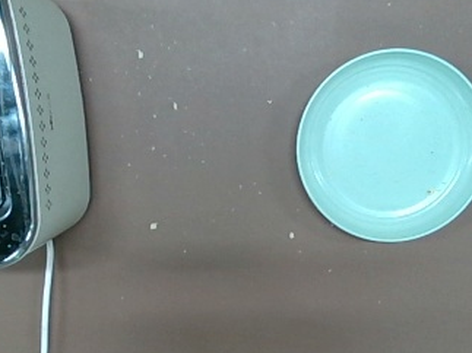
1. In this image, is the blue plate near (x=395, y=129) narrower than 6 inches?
nope
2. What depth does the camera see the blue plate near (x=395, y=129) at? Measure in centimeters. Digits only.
59.1
